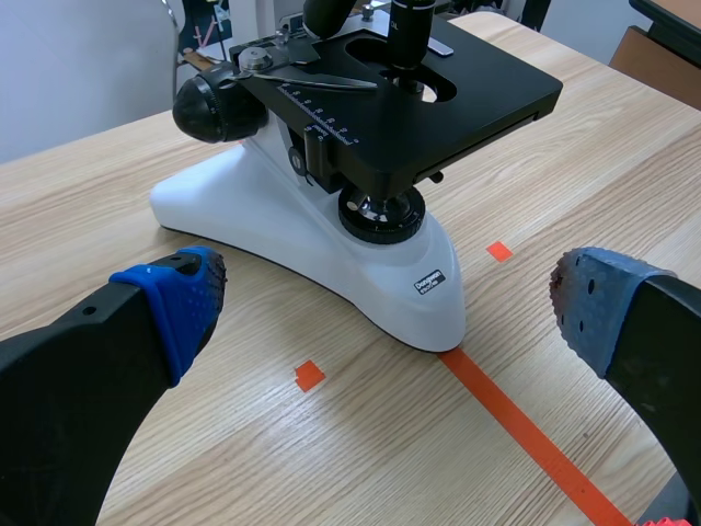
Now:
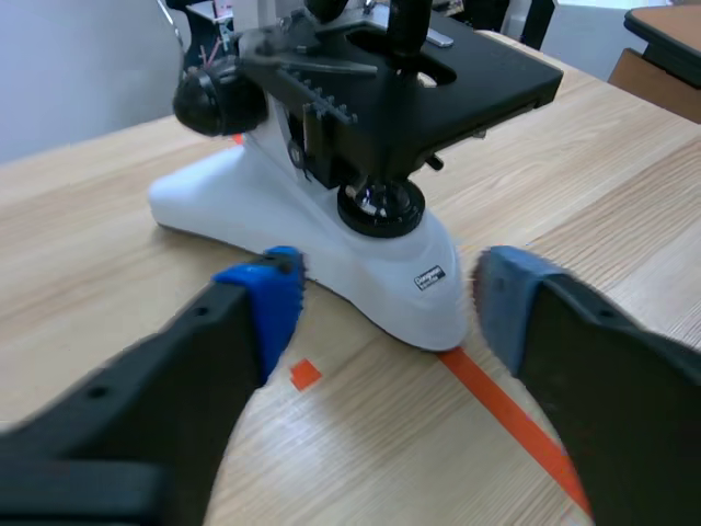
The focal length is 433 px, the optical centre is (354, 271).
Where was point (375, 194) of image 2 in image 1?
[375, 202]
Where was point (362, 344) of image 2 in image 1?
[364, 345]
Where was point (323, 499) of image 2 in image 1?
[329, 496]
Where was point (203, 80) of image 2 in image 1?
[201, 87]
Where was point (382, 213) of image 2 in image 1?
[383, 218]
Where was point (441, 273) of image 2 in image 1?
[442, 277]
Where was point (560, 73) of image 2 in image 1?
[559, 85]
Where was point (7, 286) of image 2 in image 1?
[16, 291]
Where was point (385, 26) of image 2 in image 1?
[385, 36]
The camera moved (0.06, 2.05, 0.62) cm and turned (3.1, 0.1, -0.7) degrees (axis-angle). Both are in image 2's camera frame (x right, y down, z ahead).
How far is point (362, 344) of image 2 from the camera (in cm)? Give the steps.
In image 1: (364, 345)
Lens distortion: small
With the camera's turn undone = (364, 345) rotated by (-3.1, -0.1, 0.7) degrees = (362, 369)
Shift in y = 369 - 344 = 25 px
Pixels from centre = 369 - 271 = 98 px
Depth = (focal length * move down - pixels from centre * move ahead) / shift = (433 * 2.05 - 98 * 0.62) / 25 = (887.65 - 60.76) / 25 = 826.89 / 25 = 33.1 cm
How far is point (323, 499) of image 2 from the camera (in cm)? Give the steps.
In image 1: (329, 496)
Lens distortion: small
With the camera's turn undone = (329, 496) rotated by (-3.1, -0.1, 0.7) degrees = (324, 526)
Shift in y = 526 - 499 = 27 px
Pixels from centre = 526 - 271 = 255 px
Depth = (focal length * move down - pixels from centre * move ahead) / shift = (433 * 2.05 - 255 * 0.62) / 27 = (887.65 - 158.1) / 27 = 729.55 / 27 = 27.0 cm
